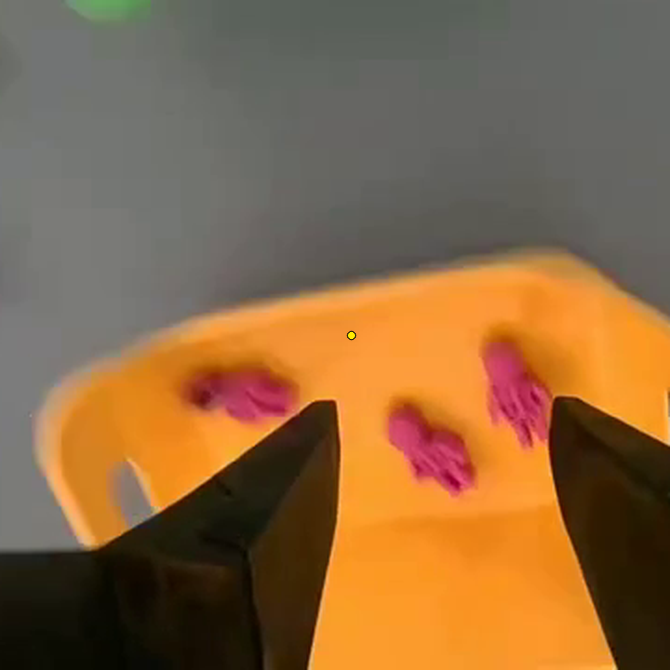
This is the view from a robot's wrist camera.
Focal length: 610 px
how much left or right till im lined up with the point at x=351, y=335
21mm to the left
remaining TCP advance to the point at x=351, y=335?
approximately 76mm
